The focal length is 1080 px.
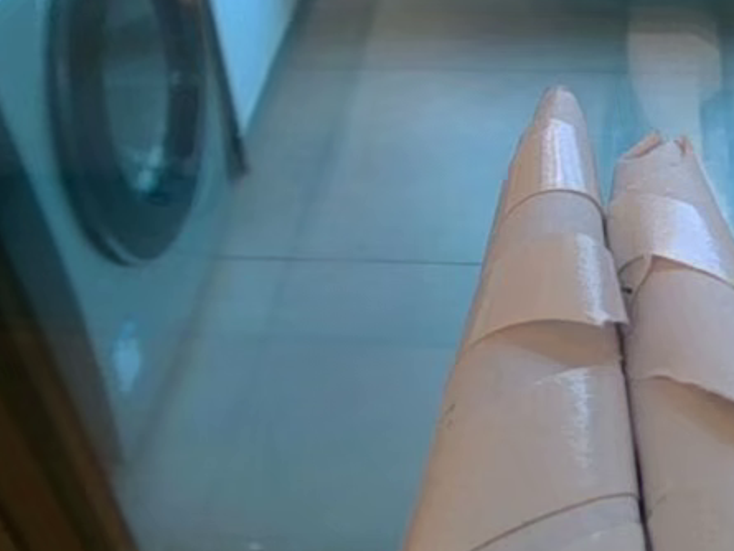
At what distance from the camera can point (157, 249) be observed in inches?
34.52

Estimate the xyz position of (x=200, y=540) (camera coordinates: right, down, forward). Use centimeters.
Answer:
(-16.9, 27.7, 115.4)

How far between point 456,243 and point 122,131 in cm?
25.6

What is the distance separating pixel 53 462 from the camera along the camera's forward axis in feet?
3.440

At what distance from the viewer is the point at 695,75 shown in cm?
68.7

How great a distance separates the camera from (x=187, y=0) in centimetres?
71.2

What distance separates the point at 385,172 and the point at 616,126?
0.171 meters

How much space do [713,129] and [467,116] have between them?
0.558 ft

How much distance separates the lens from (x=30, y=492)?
1.073 m

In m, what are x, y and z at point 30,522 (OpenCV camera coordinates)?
(-0.329, 0.246, 1.120)

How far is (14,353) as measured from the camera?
939mm

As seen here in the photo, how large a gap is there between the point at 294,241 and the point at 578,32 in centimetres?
28.2

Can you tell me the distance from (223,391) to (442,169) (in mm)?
325

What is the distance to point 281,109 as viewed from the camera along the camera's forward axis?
0.758 metres

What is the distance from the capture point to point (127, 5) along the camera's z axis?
720mm

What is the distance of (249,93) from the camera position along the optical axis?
0.754 m

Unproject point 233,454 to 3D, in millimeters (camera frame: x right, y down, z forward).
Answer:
(-122, 170, 1044)
